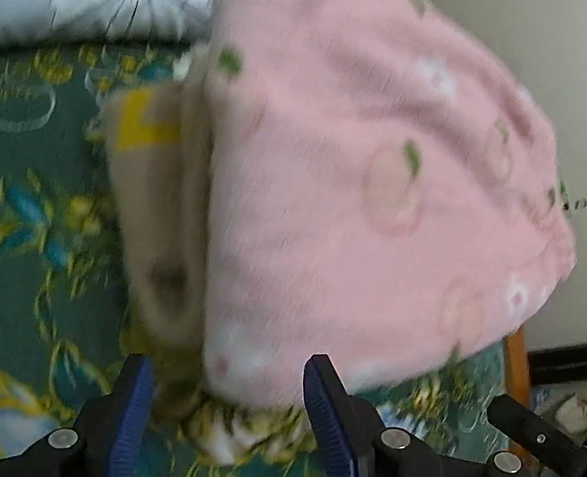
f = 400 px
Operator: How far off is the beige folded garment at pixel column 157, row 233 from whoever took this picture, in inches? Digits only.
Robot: 8.9
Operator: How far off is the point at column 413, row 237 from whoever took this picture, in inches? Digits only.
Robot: 7.3
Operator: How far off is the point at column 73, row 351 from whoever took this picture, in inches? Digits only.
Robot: 9.1
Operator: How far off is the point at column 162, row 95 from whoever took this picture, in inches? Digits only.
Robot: 9.8
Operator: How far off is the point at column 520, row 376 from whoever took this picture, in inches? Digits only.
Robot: 26.2
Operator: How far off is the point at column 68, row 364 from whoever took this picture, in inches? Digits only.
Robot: 8.9
